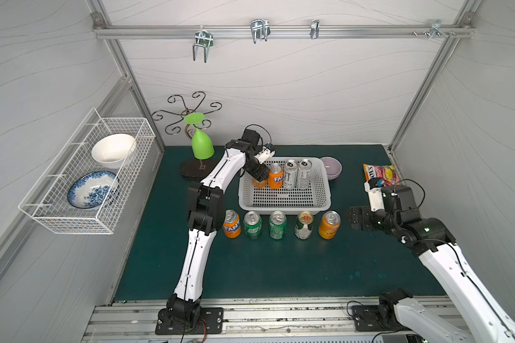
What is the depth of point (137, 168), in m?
0.722
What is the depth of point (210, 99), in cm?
106.4
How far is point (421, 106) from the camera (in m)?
1.069
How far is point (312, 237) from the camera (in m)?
0.924
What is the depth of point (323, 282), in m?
0.829
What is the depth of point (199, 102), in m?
0.951
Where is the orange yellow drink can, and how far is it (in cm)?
(330, 221), 87.5 cm
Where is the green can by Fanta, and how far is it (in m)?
(278, 219), 0.863 m
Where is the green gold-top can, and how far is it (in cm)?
(303, 229), 86.6 cm
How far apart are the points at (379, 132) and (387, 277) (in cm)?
69.4
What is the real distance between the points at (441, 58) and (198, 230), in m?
1.054
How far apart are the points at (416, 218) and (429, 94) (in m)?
0.714
